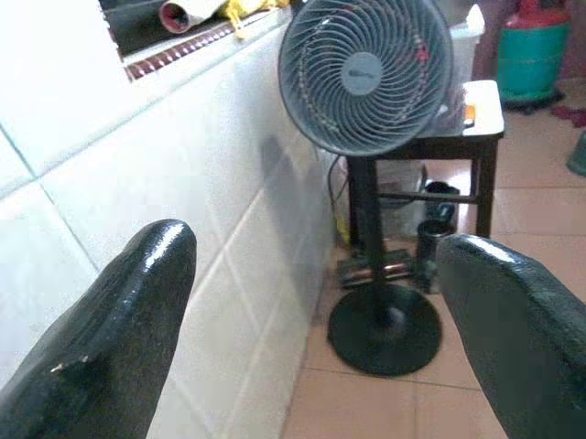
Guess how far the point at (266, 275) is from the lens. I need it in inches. 28.7 inches
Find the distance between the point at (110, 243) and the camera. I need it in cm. 36.2 centimetres
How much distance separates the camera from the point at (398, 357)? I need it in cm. 88.2 centimetres
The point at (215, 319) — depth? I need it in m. 0.550 metres
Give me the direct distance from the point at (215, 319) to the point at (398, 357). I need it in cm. 52.4 centimetres
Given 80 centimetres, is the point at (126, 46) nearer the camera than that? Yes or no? yes
